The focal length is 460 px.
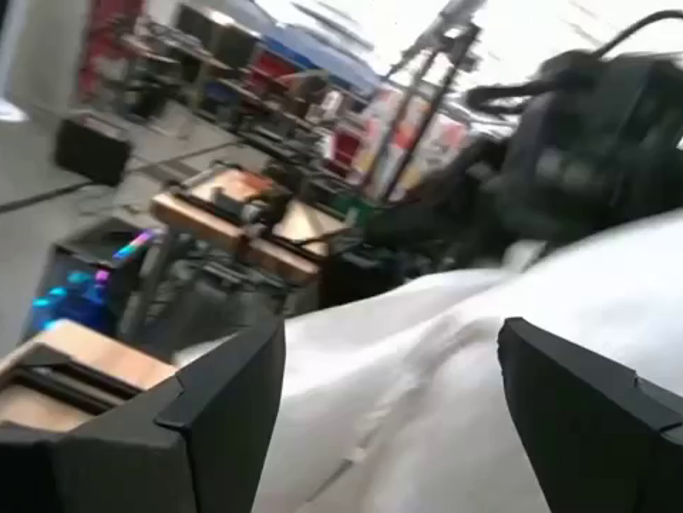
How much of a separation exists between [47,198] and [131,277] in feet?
5.594

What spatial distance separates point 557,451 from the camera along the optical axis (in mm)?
79

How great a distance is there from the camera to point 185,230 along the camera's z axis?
1.712 meters

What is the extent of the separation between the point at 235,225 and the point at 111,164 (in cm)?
241.3

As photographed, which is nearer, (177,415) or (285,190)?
(177,415)

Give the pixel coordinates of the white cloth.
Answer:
(467, 372)

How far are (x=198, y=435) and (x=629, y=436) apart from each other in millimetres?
58

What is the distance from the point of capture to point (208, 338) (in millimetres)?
2176

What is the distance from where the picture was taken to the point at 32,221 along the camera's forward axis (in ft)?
9.149

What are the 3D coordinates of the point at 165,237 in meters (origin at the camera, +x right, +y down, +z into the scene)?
(-0.684, -0.075, 1.816)

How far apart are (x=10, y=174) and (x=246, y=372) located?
386.7 cm

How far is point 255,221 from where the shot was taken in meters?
1.770

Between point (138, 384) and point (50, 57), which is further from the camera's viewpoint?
point (50, 57)

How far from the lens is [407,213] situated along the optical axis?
0.461m

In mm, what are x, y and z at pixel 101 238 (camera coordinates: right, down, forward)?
(-981, -73, 1910)

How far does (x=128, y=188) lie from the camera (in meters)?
3.831

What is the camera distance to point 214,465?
2.60 inches

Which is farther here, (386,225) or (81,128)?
(81,128)
